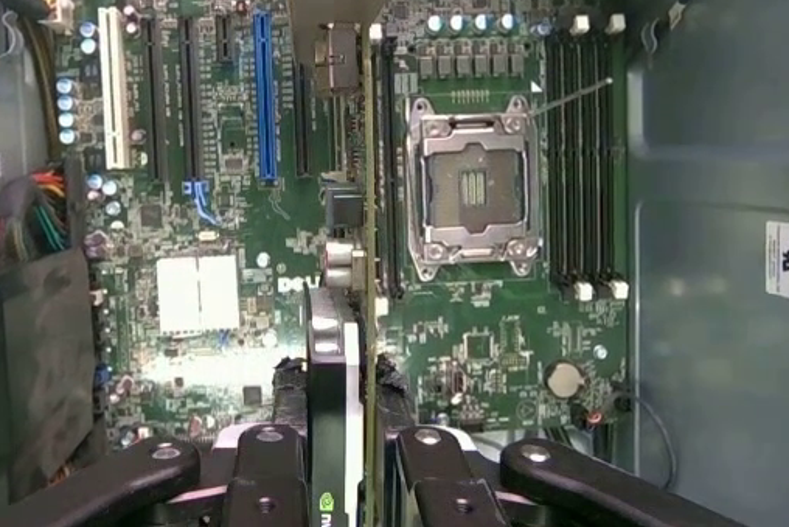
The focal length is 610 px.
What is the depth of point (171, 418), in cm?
35.4
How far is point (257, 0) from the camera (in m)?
0.34
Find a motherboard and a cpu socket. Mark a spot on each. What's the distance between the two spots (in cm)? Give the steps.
Motherboard: at (210, 146), depth ≈ 34.6 cm
Cpu socket: at (472, 202), depth ≈ 35.0 cm
Offset across the image ≈ 15.3 cm
Depth offset = 35.0 − 34.6 = 0.4 cm
Distance = √(offset across the image² + depth offset²) = √(15.3² + 0.4²) = 15.3 cm
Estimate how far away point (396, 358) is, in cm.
35.6
